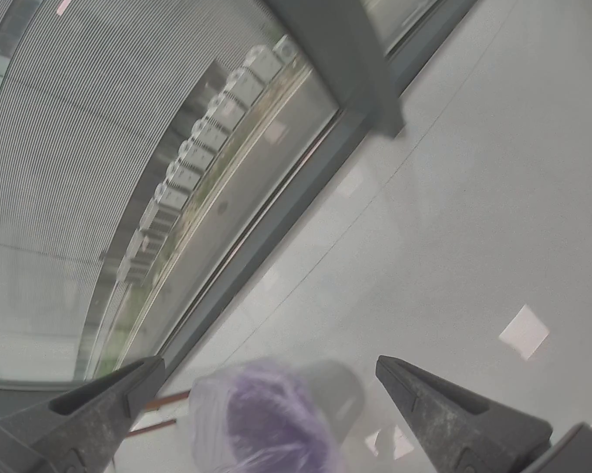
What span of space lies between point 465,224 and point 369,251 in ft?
0.718

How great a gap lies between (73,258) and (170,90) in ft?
1.363

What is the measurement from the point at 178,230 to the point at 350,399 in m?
0.577

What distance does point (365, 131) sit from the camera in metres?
0.570

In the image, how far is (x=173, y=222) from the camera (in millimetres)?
487

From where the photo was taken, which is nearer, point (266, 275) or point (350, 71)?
point (350, 71)

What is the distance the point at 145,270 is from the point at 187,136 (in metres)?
0.358

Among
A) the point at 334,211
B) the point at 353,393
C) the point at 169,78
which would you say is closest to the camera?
the point at 169,78

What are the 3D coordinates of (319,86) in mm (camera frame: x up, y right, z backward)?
(359, 63, -492)

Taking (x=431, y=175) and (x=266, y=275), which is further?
(x=266, y=275)

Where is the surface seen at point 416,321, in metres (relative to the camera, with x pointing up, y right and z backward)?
(-0.173, 0.254, -0.426)

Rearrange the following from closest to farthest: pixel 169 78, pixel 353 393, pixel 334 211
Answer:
pixel 169 78 < pixel 353 393 < pixel 334 211

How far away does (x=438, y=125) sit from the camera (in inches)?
19.19

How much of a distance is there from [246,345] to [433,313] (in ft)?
1.687

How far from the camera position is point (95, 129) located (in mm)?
276

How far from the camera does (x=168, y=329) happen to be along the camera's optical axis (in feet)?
2.327

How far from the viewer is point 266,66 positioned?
39.5 cm

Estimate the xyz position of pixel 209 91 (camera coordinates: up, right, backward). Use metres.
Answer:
(0.274, -0.155, -0.366)

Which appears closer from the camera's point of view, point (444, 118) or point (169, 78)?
point (169, 78)

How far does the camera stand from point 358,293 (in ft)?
1.668

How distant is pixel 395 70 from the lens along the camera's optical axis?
0.521m

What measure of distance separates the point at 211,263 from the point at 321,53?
60.9 centimetres

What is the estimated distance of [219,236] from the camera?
60.2cm
